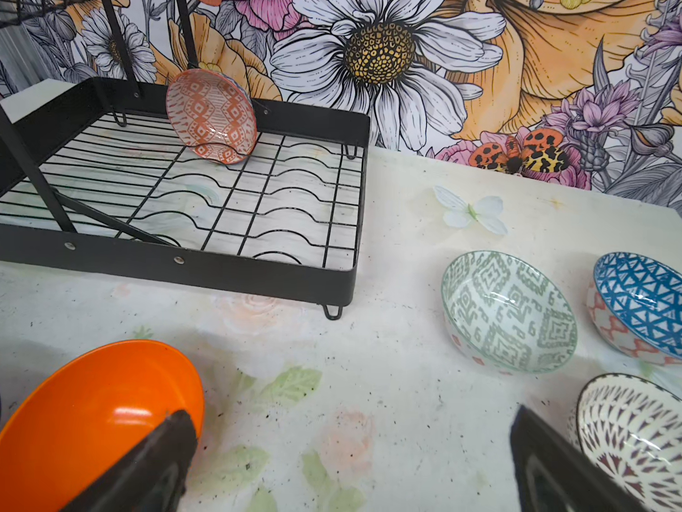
Prompt: How far do I need to slide sideways to line up with the dark blue bowl near <660, 306> in millimeters? Use a full sentence.
Response: Centering the tool tip on the dark blue bowl near <660, 306> calls for a sideways translation of 329 mm right.

Prompt: If you want to line up with the pale green-grey bowl near <508, 311>, is it a left or a right move? Use a full sentence.
Response: Relative to my fingers, the pale green-grey bowl near <508, 311> is on my right.

Prompt: What's the horizontal offset of the dish rack near <249, 279> from the tool tip in this view in millimeters? Use a full sentence.
Response: The horizontal offset in the image from the tool tip to the dish rack near <249, 279> is 93 mm left.

Prompt: gripper-frame offset to the black-white lattice bowl near <660, 441> in millimeters? Use a full sentence.
Response: To land the fingertips on the black-white lattice bowl near <660, 441>, translate the gripper 237 mm right, 151 mm down and 95 mm forward.

Prompt: sideways move needed to align with the orange-white bowl near <212, 114> in millimeters? Use a full sentence.
Response: Centering the tool tip on the orange-white bowl near <212, 114> calls for a sideways translation of 188 mm left.

Prompt: Along the approach vector, what's the offset from the TCP to the orange-white bowl near <212, 114> in millimeters? Use a full sentence.
Response: Projected onto the approach axis, the distance from the fingertips to the orange-white bowl near <212, 114> comes to 384 mm.

Prompt: How far ahead, along the approach direction, is the pale green-grey bowl near <508, 311> from the gripper fingers in millimeters? Use a full sentence.
Response: Measured along the approach axis, the fingertips are short of the pale green-grey bowl near <508, 311> by 208 mm.

